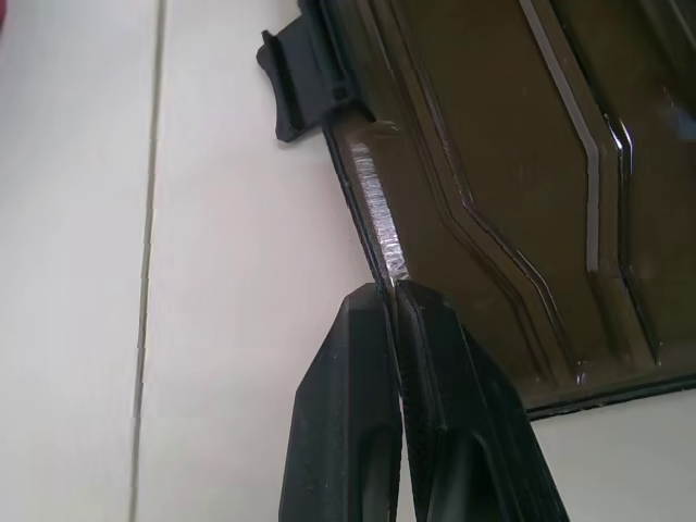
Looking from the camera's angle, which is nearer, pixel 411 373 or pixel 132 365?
pixel 411 373

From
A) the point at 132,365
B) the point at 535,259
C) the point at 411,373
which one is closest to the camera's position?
the point at 411,373

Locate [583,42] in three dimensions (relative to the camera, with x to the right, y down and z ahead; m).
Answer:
(0.058, -0.055, 0.105)

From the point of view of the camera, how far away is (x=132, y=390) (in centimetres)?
14.0

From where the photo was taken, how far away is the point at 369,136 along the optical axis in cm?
11.3

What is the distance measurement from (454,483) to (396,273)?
52 millimetres

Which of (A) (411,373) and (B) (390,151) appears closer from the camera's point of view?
(A) (411,373)

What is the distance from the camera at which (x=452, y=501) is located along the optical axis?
0.201 feet

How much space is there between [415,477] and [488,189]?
0.067 meters

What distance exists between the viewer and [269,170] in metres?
0.134

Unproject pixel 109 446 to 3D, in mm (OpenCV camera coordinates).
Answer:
(-79, 61, 140)

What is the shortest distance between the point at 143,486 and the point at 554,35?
0.573 feet

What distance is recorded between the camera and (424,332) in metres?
0.073

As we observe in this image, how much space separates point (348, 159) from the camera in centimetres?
11.3

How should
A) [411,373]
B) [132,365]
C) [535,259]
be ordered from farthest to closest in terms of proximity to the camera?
[132,365]
[535,259]
[411,373]

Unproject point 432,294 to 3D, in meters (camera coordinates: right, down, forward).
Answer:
(0.017, 0.006, 0.087)

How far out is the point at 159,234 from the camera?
14.6 cm

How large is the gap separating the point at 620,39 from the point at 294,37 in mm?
88

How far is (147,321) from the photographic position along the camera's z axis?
14.2 cm

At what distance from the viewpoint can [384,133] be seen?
4.42 inches

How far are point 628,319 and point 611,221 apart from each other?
0.073 ft
